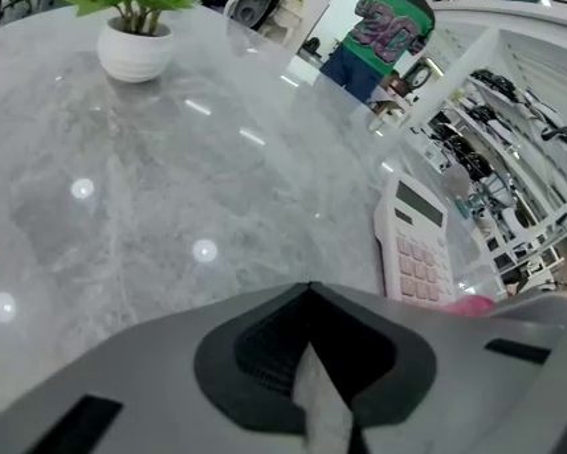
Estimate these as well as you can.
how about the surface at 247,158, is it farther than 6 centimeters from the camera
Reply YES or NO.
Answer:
YES
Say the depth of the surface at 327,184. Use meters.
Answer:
0.18 meters
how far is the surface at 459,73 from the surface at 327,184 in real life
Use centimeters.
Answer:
309 centimeters
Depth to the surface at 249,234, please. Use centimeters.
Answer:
12 centimeters
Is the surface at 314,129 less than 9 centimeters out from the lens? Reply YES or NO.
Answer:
NO
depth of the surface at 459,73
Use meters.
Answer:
1.46 meters
